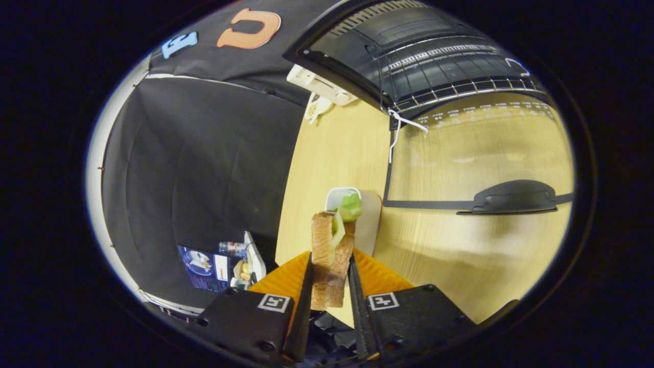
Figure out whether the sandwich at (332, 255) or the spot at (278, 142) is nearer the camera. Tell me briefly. The sandwich at (332, 255), it seems.
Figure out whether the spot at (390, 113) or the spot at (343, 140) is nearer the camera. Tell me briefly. The spot at (390, 113), it seems.
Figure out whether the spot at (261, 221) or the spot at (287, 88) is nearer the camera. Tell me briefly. The spot at (287, 88), it seems.
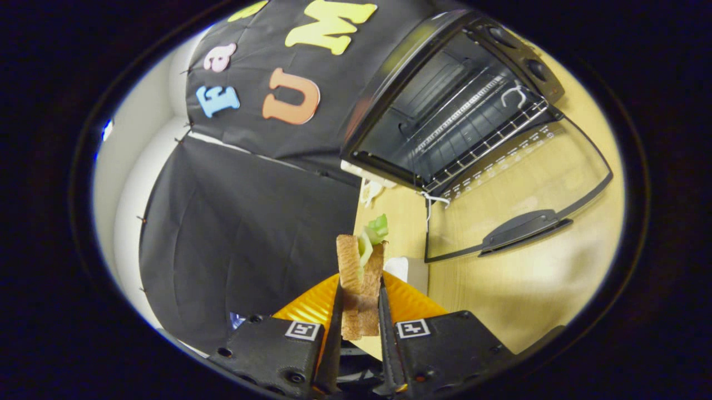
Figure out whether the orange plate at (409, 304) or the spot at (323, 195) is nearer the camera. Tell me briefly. The orange plate at (409, 304), it seems.
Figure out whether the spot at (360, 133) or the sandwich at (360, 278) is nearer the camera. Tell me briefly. The sandwich at (360, 278), it seems.
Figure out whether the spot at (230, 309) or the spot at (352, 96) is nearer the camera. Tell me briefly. The spot at (352, 96), it seems.
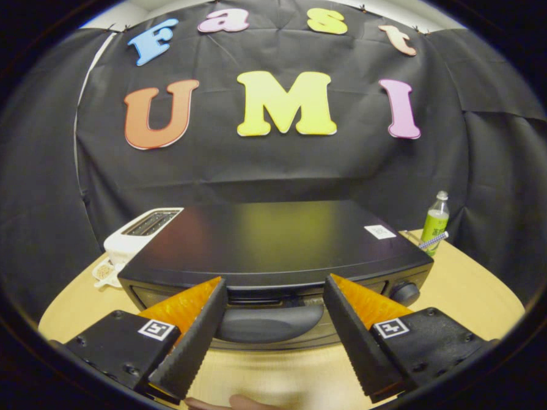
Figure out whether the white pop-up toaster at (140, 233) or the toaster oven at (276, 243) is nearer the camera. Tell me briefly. The toaster oven, it seems.
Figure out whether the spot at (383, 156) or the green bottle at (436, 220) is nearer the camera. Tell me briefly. The green bottle at (436, 220), it seems.
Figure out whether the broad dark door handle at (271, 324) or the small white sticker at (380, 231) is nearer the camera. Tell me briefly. The broad dark door handle, it seems.
